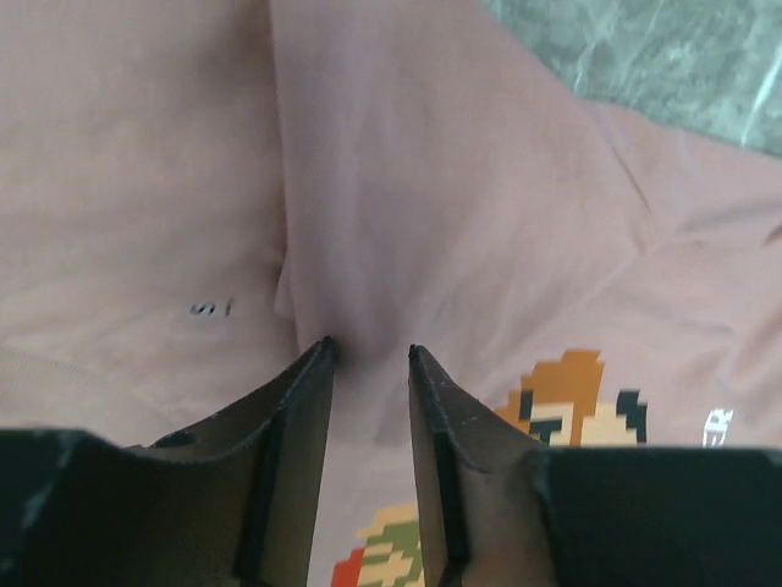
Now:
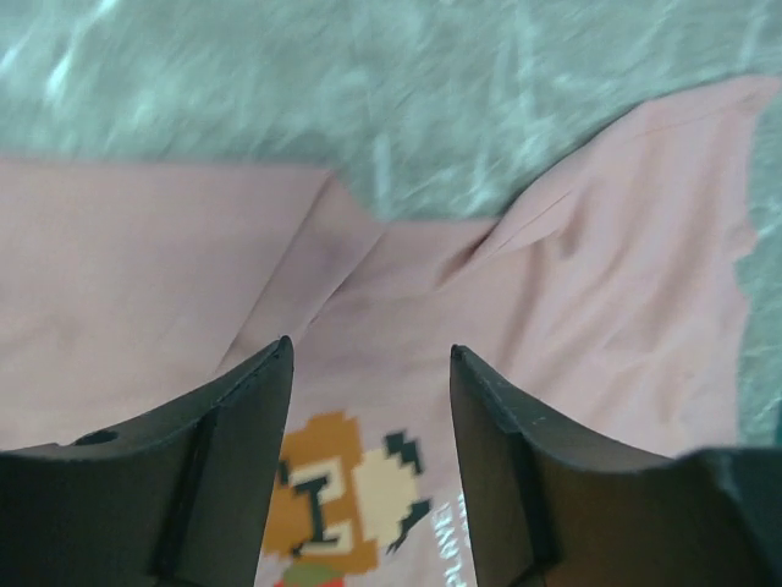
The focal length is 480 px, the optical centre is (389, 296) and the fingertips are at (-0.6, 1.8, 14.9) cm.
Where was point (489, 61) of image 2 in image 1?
out of view
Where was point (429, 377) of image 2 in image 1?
[676, 338]
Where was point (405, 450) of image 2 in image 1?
[632, 415]
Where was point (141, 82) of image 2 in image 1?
out of view
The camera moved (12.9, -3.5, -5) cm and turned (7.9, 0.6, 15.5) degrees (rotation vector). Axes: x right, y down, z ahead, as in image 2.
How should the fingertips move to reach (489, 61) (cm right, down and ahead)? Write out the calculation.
In image 1: out of view, so can't triangulate
Depth ≈ 26.3 cm
Right of the camera = (x - centre x) * depth / focal length = (489 - 389) * 26.3 / 480 = 5.5 cm
Down from the camera = (y - centre y) * depth / focal length = (61 - 296) * 26.3 / 480 = -12.9 cm
From the fingertips = (right, down, depth) - fingertips = (5.5, -12.9, 26.3) - (-0.6, 1.8, 14.9) = (6.1, -14.7, 11.4) cm
Between the fingers? no
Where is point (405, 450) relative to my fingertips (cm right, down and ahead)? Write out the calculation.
In image 1: (632, 415)
Lens distortion: small
With the camera's turn undone = (632, 415) rotated by (-7.9, -0.6, -15.5) degrees = (667, 414)
Shift in x = 667 - 405 = 262 px
Pixels from centre = 667 - 389 = 278 px
Depth = (focal length * move right - pixels from centre * move ahead) / shift = (480 * 12.9 - 278 * (-5)) / 262 = (6192 - (-1390)) / 262 = 7582 / 262 = 28.9 cm
Right of the camera = (x - centre x) * depth / focal length = (405 - 389) * 28.9 / 480 = 1.0 cm
Down from the camera = (y - centre y) * depth / focal length = (450 - 296) * 28.9 / 480 = 9.3 cm
From the fingertips = (right, down, depth) - fingertips = (1.0, 9.3, 28.9) - (-0.6, 1.8, 14.9) = (1.6, 7.5, 14.0) cm
Between the fingers? no
